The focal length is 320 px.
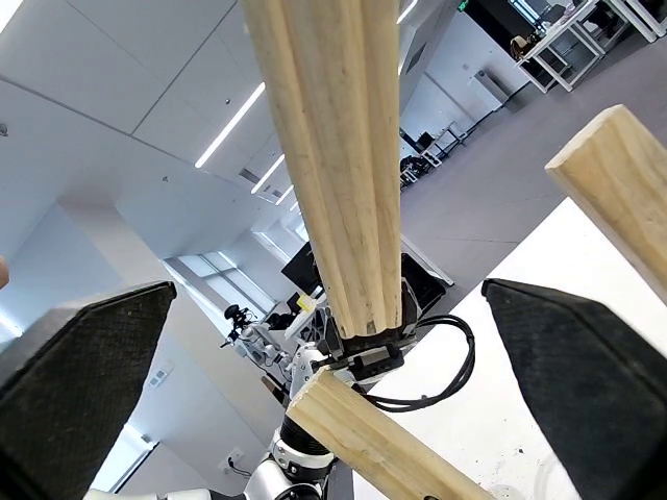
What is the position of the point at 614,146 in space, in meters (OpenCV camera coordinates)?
(0.107, -0.047, 0.119)

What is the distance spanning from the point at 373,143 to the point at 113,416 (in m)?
0.107

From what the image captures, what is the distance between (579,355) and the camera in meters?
0.061

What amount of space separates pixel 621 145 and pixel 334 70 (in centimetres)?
11.2

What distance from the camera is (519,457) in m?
0.326

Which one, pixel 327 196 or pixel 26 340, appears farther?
pixel 327 196

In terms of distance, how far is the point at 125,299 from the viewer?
0.251 feet

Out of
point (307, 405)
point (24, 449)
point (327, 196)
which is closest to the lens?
point (24, 449)

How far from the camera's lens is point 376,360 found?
25.6cm

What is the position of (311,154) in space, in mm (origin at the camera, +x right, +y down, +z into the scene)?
(-7, -42, 115)

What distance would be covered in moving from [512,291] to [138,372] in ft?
0.317

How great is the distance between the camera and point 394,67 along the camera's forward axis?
10.1 cm

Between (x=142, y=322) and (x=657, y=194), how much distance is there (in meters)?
0.180

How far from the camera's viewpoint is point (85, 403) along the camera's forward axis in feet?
0.200

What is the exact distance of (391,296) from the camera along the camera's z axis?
182mm

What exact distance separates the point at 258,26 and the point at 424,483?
0.827ft

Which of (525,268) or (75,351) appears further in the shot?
(525,268)

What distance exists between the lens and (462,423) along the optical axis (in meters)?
0.422

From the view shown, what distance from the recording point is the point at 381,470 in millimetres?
207

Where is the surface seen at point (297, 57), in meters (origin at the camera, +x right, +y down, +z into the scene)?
(-0.010, -0.063, 0.095)

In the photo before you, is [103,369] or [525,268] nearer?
[103,369]

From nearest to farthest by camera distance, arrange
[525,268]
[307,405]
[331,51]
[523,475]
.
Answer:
[331,51] < [307,405] < [523,475] < [525,268]

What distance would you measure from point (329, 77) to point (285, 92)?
15mm
